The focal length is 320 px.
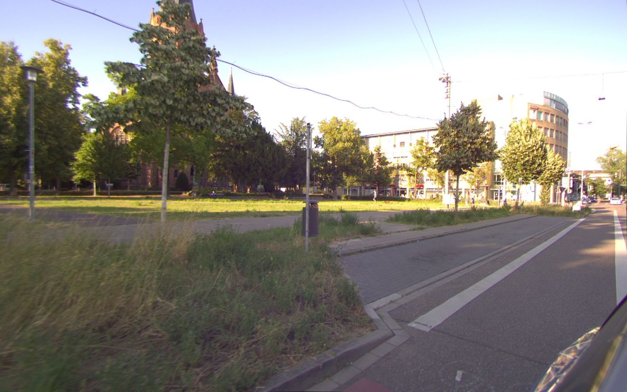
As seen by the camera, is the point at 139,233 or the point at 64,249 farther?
the point at 139,233

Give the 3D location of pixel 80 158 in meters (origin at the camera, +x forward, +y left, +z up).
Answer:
(37.85, 26.69, 3.78)

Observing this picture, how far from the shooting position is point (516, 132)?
28.1 metres

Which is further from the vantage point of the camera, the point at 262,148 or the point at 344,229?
the point at 262,148

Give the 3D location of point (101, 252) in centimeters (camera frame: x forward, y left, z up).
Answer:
(564, 362, -101)

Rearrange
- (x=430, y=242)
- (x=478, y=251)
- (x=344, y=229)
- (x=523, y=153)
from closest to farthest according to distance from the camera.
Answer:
(x=478, y=251)
(x=430, y=242)
(x=344, y=229)
(x=523, y=153)

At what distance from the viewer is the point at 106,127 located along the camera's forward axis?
6.49m

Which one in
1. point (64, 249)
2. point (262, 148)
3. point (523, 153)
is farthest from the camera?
point (262, 148)

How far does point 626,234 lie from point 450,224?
6.64m

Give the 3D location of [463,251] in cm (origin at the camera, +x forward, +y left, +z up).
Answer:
(845, -402, -148)

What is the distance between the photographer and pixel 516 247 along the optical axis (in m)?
9.56

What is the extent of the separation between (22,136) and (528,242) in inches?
1463

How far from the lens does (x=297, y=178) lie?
55541 millimetres

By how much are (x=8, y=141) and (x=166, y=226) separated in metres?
29.3

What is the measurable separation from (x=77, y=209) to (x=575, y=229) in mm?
24459

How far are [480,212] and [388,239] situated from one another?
554 inches

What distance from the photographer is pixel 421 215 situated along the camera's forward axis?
14.6m

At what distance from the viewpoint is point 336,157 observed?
194 feet

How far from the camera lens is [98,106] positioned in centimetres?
590

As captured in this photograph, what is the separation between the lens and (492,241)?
10.5 metres

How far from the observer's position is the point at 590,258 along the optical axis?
315 inches

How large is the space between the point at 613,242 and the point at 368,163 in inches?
1957

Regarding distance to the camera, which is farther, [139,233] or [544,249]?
[544,249]
